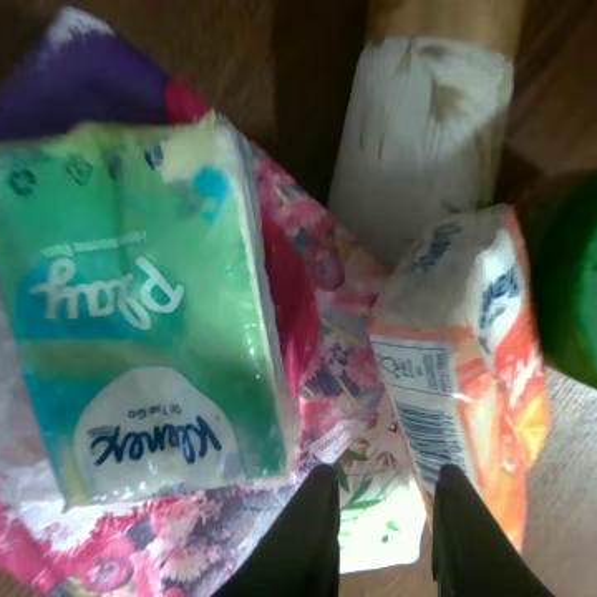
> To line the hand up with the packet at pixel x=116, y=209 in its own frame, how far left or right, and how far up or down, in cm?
Move 4.9 cm left and 4.4 cm up.
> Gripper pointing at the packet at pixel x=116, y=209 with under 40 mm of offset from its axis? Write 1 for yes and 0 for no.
0
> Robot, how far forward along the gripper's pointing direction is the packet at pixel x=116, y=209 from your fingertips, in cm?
Around 2.6 cm to go.
